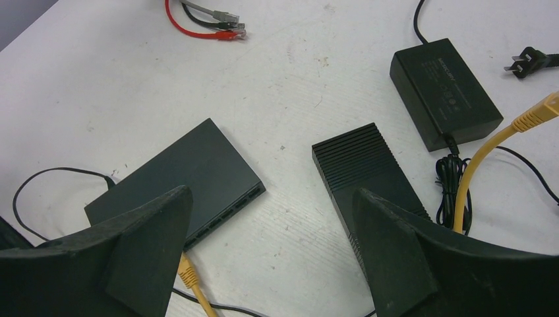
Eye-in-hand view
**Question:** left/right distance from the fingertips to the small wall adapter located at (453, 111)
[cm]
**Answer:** 16.2 centimetres to the right.

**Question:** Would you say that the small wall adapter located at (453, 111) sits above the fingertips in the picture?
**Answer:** Yes.

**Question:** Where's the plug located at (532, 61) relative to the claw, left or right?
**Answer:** Right.

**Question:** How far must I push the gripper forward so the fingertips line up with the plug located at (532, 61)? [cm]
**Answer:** 17.3 centimetres.

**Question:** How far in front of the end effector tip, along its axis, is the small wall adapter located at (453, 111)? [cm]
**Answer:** 11.4 centimetres.

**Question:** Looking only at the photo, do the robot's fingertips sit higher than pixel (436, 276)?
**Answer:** Yes.

